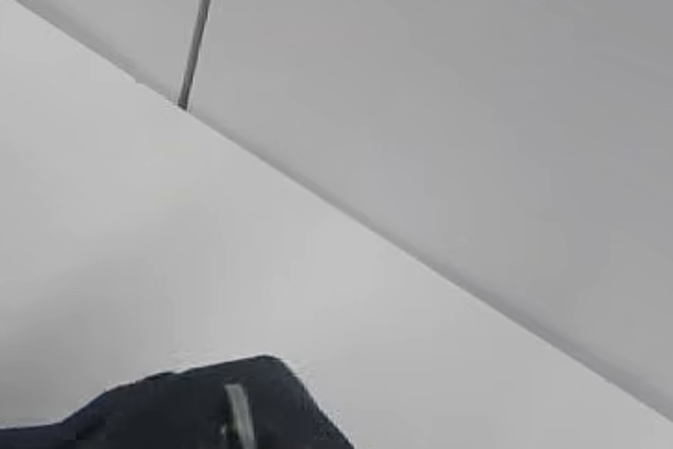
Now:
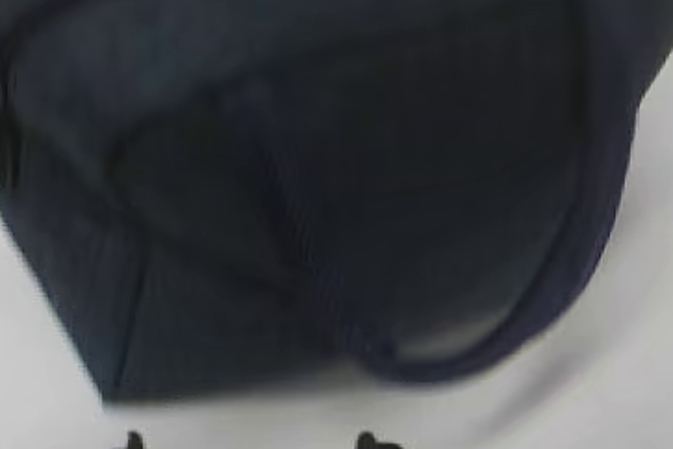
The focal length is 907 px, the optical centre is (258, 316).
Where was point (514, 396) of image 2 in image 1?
out of view
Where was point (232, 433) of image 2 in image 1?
out of view
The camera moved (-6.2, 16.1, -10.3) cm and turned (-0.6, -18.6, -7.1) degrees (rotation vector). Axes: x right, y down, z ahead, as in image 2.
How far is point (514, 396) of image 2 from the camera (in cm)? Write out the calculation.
In image 1: out of view, so can't triangulate
Depth ≈ 38.6 cm
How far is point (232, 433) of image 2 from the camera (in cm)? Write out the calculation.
In image 1: out of view, so can't triangulate
Depth ≈ 37.2 cm
